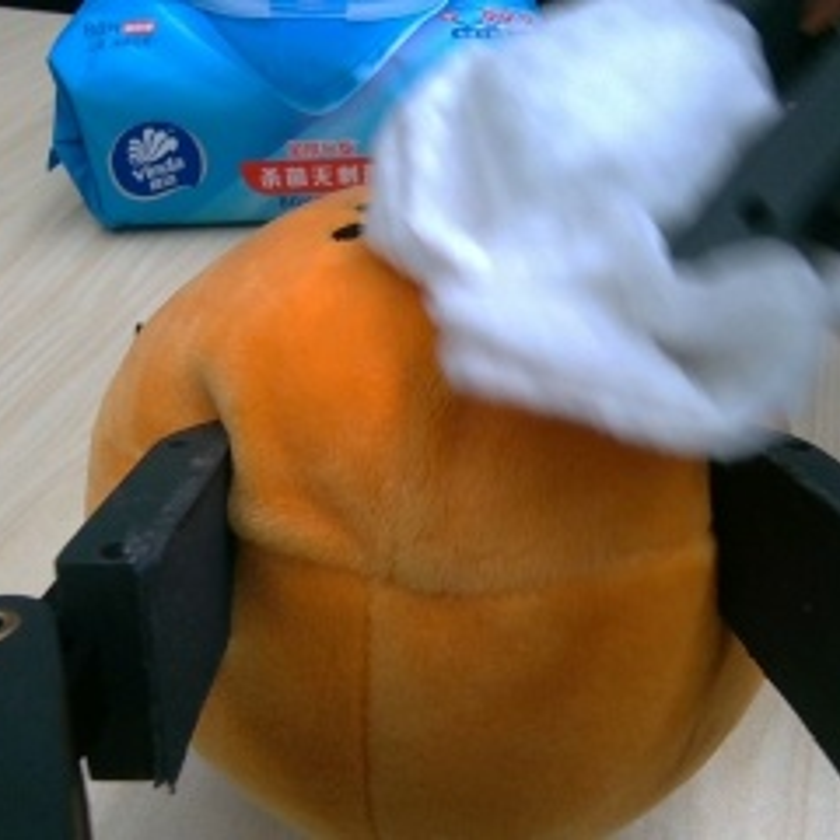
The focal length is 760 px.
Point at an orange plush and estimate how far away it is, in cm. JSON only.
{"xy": [488, 677], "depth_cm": 7.7}
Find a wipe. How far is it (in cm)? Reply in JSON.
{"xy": [561, 145], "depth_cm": 7.2}
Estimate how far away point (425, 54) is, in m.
0.27
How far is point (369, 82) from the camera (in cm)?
27.3
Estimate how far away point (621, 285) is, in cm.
6.9
